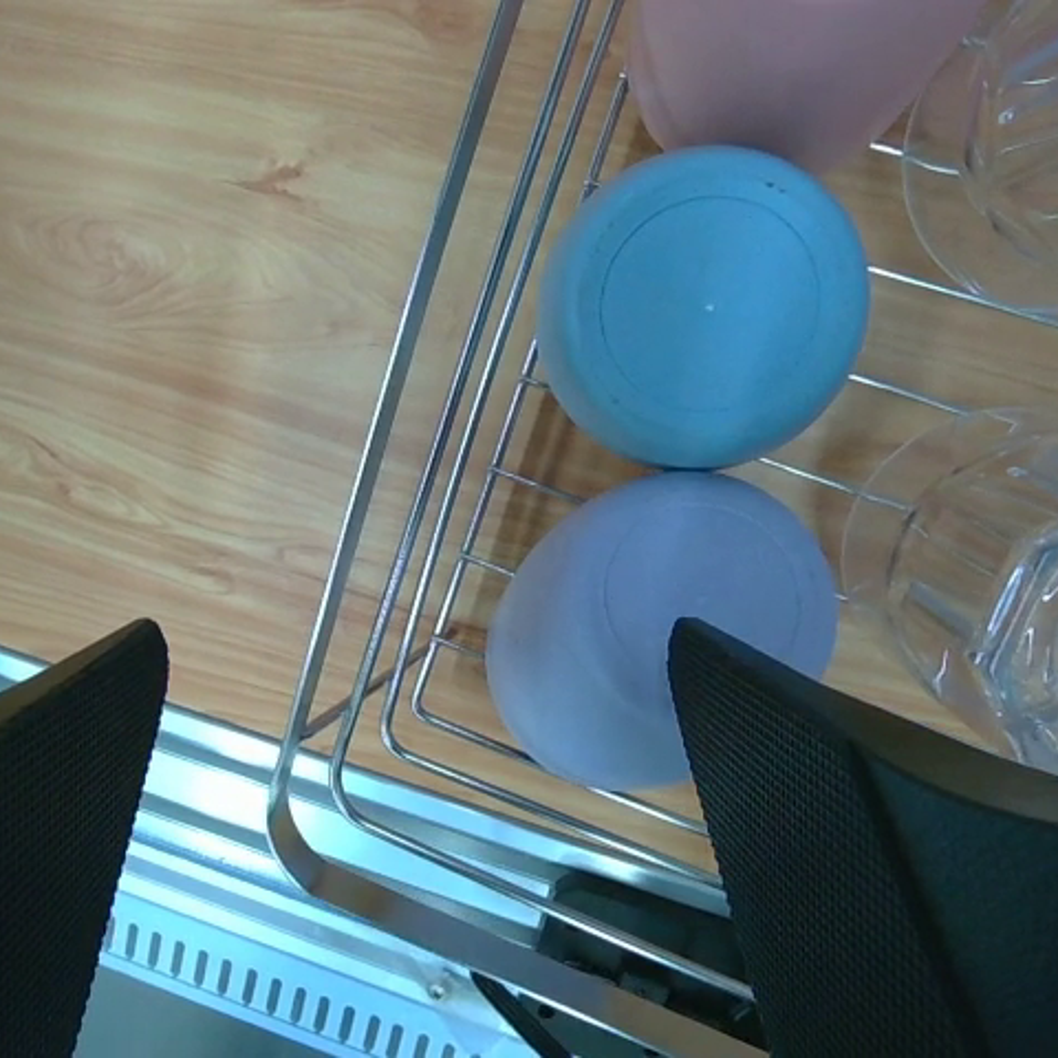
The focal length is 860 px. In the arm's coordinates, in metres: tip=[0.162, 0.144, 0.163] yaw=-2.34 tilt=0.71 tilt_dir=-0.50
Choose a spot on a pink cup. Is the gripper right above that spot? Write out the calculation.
Pink cup: at (794, 78)
Going straight down, the gripper lands at: (520, 504)
Error right in the image ~ 0.062 m
Error up in the image ~ 0.099 m
Image right, in the arm's axes = (cos(yaw), sin(yaw)) = (cos(-2.34), sin(-2.34)) = (-0.696, -0.718)
Image up, in the arm's axes = (-sin(yaw), cos(yaw)) = (0.718, -0.696)
Move = error right * image right + error up * image up = 0.062 * (-0.696, -0.718) + 0.099 * (0.718, -0.696) = (0.028, -0.113) m
New position = tip + move = (0.162, 0.144) + (0.028, -0.113) = (0.190, 0.031) m
Distance to move = sqrt(0.028**2 + (-0.113)**2) = 0.116 m
Lined up (within 0.02 m)? 0.116 >= 0.02, so no
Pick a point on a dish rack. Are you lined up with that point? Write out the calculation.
Dish rack: at (413, 644)
Going straight down, the gripper lands at: (520, 504)
Error right in the image ~ -0.038 m
Error up in the image ~ -0.054 m
Image right, in the arm's axes = (cos(yaw), sin(yaw)) = (cos(-2.34), sin(-2.34)) = (-0.696, -0.718)
Image up, in the arm's axes = (-sin(yaw), cos(yaw)) = (0.718, -0.696)
Move = error right * image right + error up * image up = -0.038 * (-0.696, -0.718) + (-0.054) * (0.718, -0.696) = (-0.012, 0.065) m
New position = tip + move = (0.162, 0.144) + (-0.012, 0.065) = (0.150, 0.209) m
Distance to move = sqrt((-0.012)**2 + 0.065**2) = 0.066 m
Lined up (within 0.02 m)? 0.066 >= 0.02, so no
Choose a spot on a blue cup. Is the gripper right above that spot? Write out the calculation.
Blue cup: at (706, 285)
Going straight down, the gripper lands at: (520, 504)
Error right in the image ~ 0.046 m
Error up in the image ~ 0.060 m
Image right, in the arm's axes = (cos(yaw), sin(yaw)) = (cos(-2.34), sin(-2.34)) = (-0.696, -0.718)
Image up, in the arm's axes = (-sin(yaw), cos(yaw)) = (0.718, -0.696)
Move = error right * image right + error up * image up = 0.046 * (-0.696, -0.718) + 0.060 * (0.718, -0.696) = (0.011, -0.075) m
New position = tip + move = (0.162, 0.144) + (0.011, -0.075) = (0.173, 0.069) m
Distance to move = sqrt(0.011**2 + (-0.075)**2) = 0.076 m
Lined up (within 0.02 m)? 0.076 >= 0.02, so no
